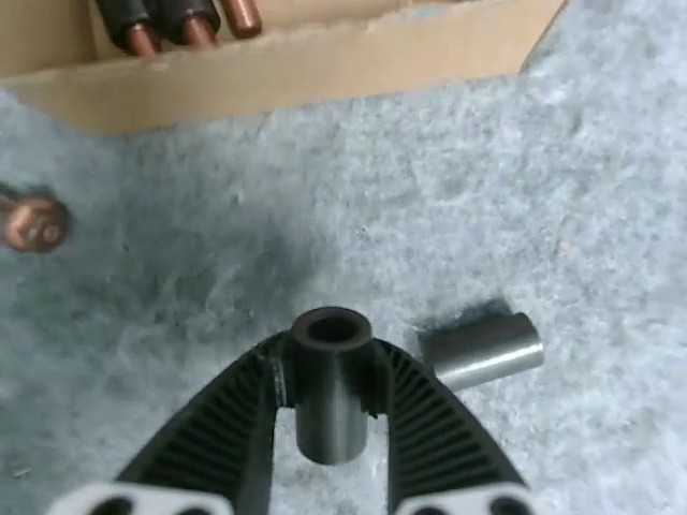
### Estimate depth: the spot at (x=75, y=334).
about 168 millimetres

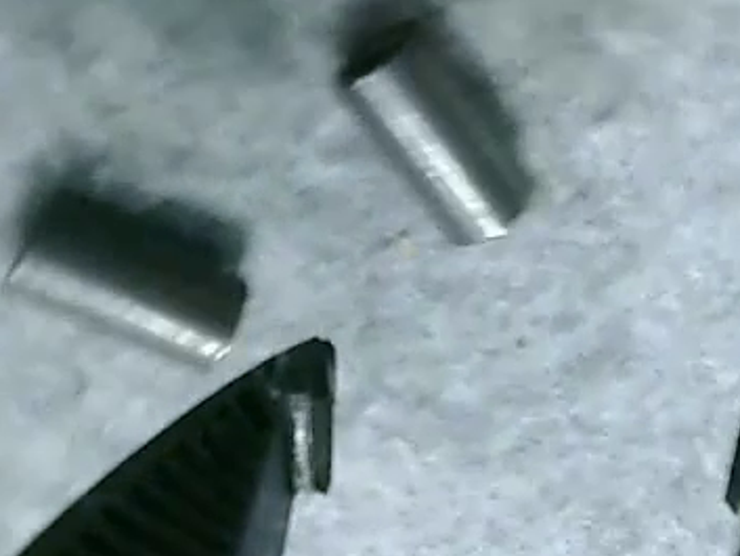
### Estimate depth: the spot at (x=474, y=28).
about 157 millimetres

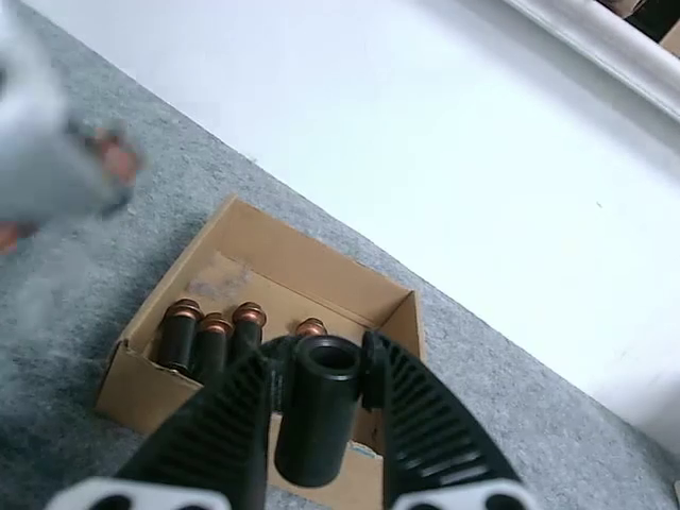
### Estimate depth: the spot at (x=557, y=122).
about 414 millimetres

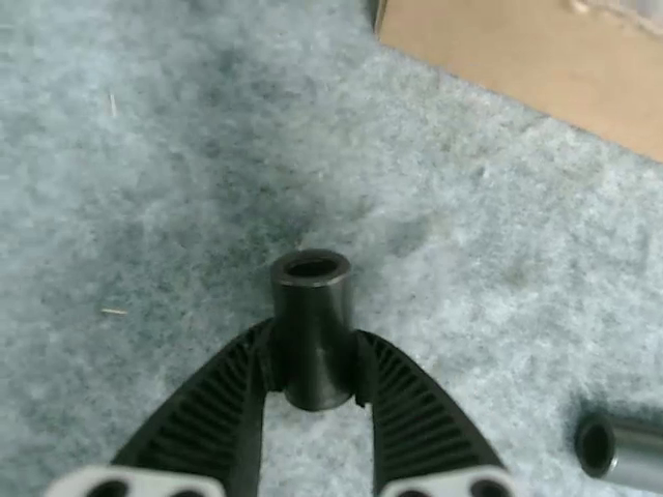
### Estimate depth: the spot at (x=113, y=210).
about 138 millimetres

